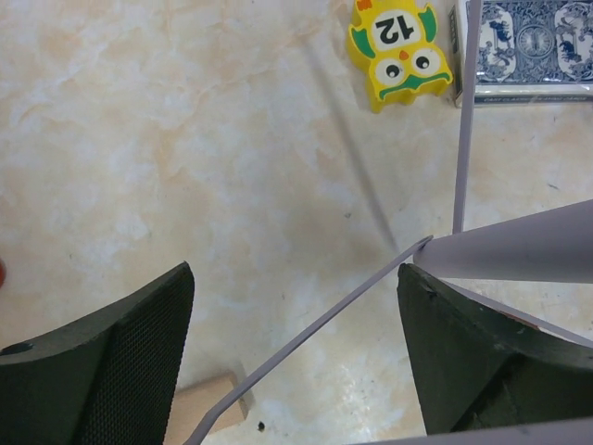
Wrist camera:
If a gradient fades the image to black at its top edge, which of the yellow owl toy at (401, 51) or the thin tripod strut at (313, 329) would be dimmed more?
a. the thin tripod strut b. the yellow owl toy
b
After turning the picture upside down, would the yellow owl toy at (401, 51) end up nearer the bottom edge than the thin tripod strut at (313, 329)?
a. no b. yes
b
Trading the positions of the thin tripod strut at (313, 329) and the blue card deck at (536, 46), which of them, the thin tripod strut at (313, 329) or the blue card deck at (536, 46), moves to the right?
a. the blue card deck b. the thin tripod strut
b
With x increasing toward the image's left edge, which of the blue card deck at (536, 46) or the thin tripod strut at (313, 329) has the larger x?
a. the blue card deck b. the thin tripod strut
b
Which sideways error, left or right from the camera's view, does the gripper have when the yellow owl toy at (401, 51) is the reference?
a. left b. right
a
